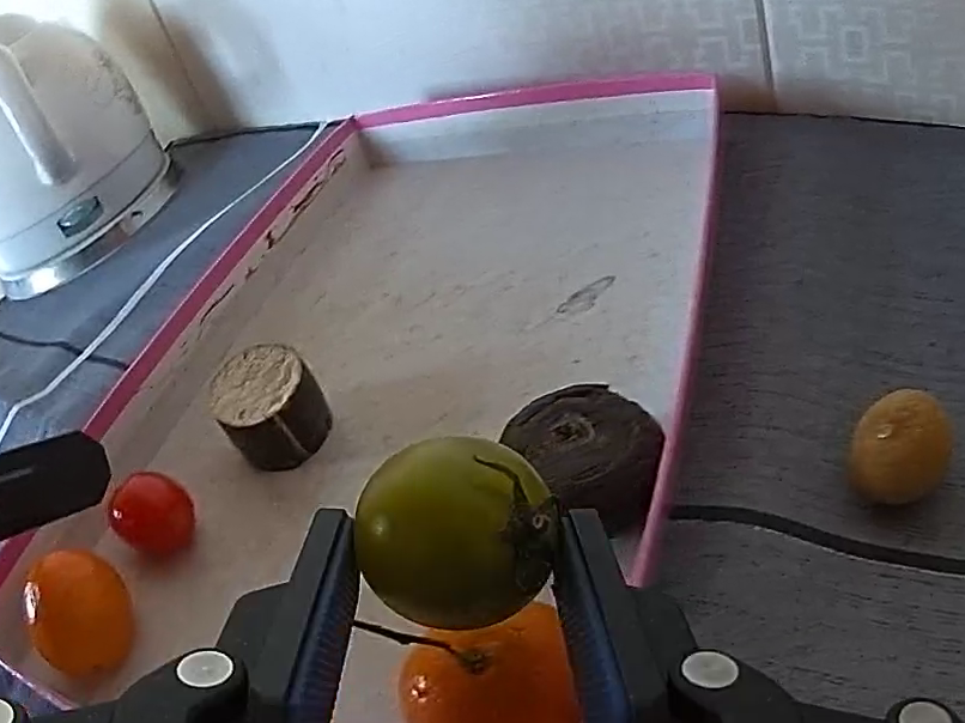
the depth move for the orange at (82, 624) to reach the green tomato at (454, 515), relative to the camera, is closer
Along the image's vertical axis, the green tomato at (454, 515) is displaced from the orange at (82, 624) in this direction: up.
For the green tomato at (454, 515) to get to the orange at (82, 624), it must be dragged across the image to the left.
